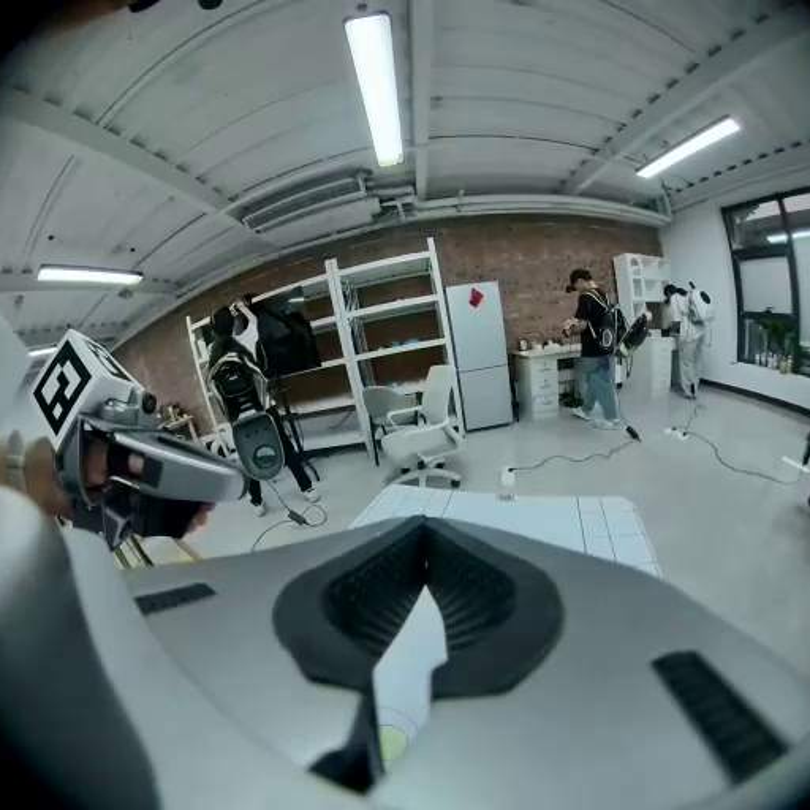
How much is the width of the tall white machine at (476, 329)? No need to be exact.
0.5 m
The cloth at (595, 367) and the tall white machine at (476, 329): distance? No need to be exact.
1.2 m
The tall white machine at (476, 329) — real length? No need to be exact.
1.4 m
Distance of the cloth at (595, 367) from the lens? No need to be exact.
1.9 m
